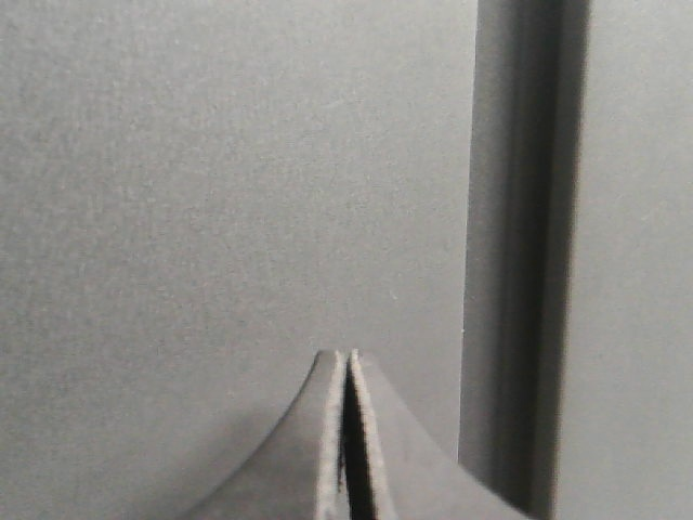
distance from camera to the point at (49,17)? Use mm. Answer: 113 mm
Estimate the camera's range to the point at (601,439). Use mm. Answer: 299 mm
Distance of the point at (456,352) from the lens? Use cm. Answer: 23.0 cm
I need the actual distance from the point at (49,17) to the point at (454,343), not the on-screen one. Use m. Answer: 0.183 m
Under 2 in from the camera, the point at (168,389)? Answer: no
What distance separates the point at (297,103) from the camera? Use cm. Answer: 15.8 cm
